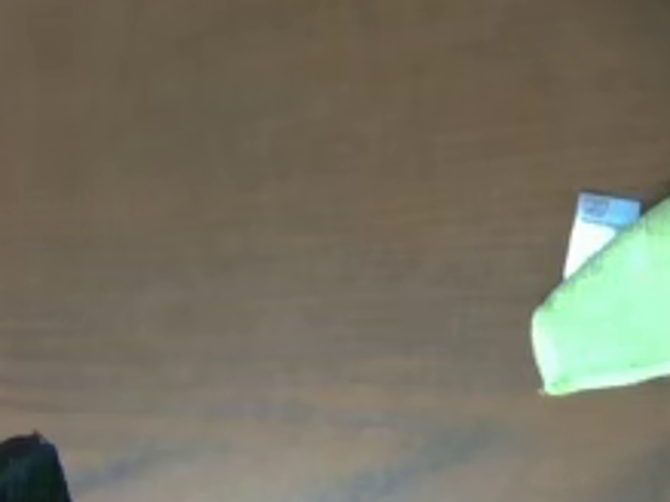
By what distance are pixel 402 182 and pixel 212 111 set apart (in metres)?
0.08

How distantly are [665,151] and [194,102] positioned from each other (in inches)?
6.74

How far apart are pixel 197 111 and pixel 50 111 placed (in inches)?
2.23

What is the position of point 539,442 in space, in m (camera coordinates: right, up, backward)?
(0.067, -0.062, -0.324)

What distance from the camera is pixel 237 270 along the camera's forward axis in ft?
1.19

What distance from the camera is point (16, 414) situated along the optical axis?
1.234 feet

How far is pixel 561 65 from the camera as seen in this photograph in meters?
0.34

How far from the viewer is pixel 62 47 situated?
0.39 m

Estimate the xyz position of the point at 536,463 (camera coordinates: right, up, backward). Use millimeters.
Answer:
(66, -69, -324)

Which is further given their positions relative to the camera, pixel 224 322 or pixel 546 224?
pixel 224 322

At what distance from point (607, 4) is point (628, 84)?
1.21 inches

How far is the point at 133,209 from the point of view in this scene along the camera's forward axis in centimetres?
37.5

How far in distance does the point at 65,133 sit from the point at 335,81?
102mm

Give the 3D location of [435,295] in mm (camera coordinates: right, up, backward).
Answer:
(35, -15, -340)

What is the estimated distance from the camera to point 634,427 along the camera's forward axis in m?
0.32

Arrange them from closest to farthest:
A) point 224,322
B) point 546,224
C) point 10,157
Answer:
point 546,224, point 224,322, point 10,157

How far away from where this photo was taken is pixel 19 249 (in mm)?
385

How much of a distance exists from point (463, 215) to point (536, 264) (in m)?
0.03

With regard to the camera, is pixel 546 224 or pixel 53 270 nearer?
pixel 546 224

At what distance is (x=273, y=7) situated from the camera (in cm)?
37.3

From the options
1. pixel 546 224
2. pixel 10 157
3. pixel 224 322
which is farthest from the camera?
pixel 10 157

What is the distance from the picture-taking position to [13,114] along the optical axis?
0.40 m

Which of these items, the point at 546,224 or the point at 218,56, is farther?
the point at 218,56
